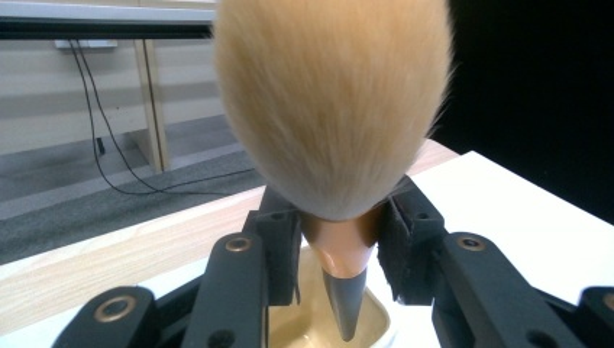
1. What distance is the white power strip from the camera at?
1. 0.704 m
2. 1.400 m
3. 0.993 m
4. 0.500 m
3. 0.993 m
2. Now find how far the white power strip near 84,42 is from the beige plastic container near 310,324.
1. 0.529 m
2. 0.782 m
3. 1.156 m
3. 1.156 m
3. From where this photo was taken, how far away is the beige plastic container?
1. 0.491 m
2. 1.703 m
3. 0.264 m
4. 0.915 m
3. 0.264 m
